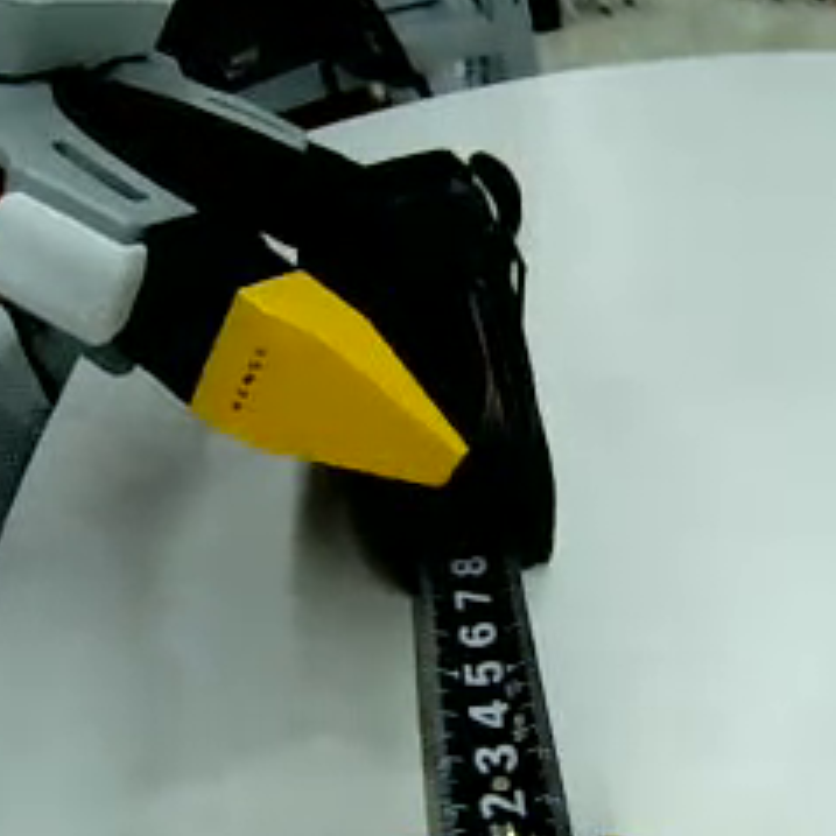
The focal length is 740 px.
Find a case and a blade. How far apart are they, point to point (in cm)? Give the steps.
Case: at (442, 372), depth ≈ 15.3 cm
Blade: at (477, 704), depth ≈ 13.1 cm
Gap across the image ≈ 6.4 cm
Depth gap = 15.3 - 13.1 = 2.2 cm
Straight-line distance = √(gap across the image² + depth gap²) = √(6.4² + 2.2²) = 6.8 cm
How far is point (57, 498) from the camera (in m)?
0.225
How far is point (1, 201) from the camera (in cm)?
10.3
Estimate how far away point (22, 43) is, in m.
0.104
